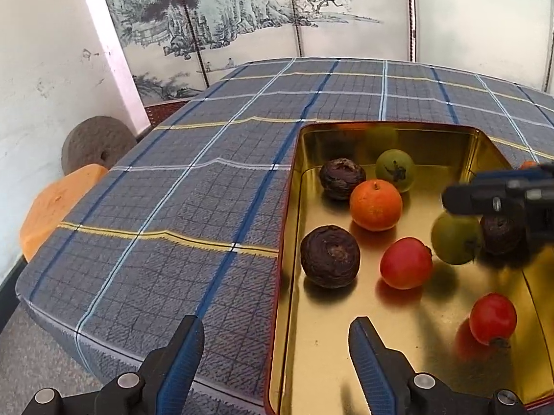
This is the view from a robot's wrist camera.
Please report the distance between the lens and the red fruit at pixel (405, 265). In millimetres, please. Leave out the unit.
167
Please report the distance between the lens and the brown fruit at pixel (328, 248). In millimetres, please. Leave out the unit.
183
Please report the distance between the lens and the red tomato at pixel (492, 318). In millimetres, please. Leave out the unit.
132
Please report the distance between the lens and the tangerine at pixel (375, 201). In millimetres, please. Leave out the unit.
201
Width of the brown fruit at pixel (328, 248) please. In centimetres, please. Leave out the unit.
3.8
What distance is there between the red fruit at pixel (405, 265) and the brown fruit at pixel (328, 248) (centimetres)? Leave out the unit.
4.8
